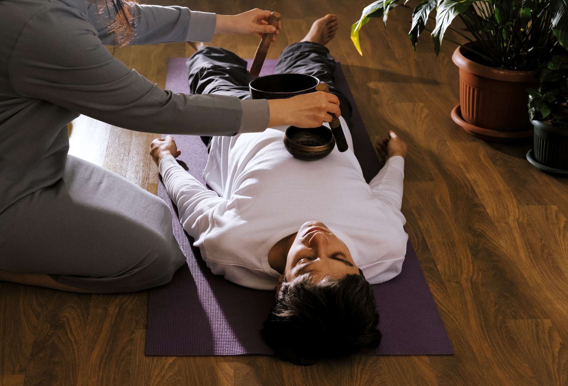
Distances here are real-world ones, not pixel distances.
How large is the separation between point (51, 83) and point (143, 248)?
0.49 meters

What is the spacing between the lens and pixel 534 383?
123cm

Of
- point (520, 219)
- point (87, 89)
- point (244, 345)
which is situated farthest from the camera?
point (520, 219)

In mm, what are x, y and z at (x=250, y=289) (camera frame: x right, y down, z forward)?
(-96, 273, 1450)

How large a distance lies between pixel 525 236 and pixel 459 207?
9.1 inches

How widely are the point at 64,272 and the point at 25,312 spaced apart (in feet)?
0.52

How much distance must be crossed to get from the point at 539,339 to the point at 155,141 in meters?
1.43

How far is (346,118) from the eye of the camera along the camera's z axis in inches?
74.7

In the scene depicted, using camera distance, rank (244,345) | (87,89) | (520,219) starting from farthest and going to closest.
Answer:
1. (520,219)
2. (244,345)
3. (87,89)

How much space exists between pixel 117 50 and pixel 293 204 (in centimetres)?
188

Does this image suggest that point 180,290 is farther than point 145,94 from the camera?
Yes

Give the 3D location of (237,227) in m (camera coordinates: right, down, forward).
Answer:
(-0.12, 0.09, 1.36)

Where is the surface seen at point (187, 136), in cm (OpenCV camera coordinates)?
(-40, -23, 210)

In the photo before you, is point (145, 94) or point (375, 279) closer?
point (145, 94)

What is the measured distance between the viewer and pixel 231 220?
1388mm

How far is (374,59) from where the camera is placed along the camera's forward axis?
2.87 m

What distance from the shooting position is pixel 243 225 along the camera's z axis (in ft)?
4.44

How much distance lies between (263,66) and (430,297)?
1626 millimetres

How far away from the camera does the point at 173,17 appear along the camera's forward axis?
5.45 ft

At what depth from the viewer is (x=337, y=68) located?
8.89 feet

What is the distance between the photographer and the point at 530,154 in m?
2.05

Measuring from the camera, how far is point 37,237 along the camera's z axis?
1281 mm

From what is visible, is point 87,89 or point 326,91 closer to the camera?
point 87,89
